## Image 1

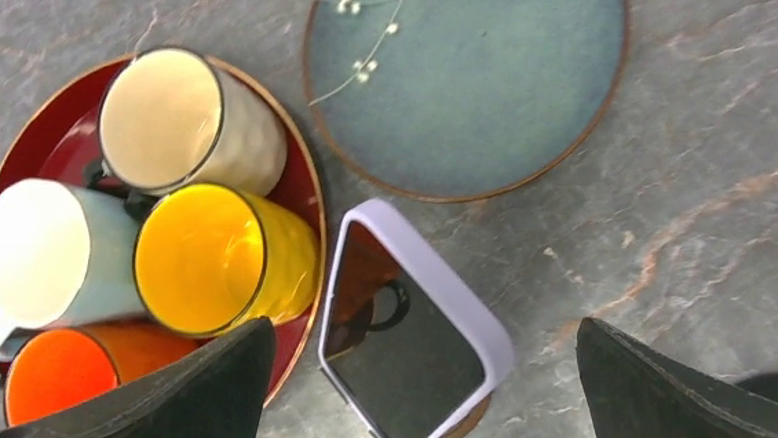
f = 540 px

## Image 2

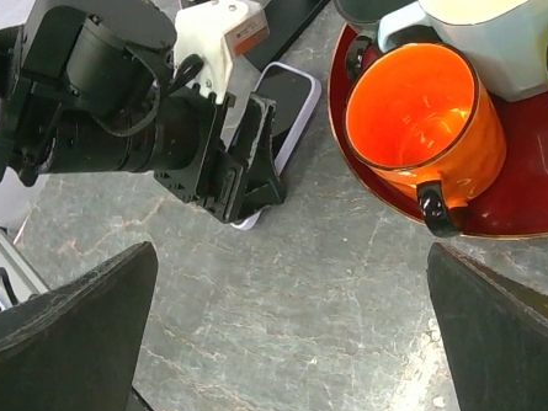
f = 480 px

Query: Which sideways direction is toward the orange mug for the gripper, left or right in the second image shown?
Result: right
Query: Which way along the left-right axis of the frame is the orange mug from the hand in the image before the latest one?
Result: left
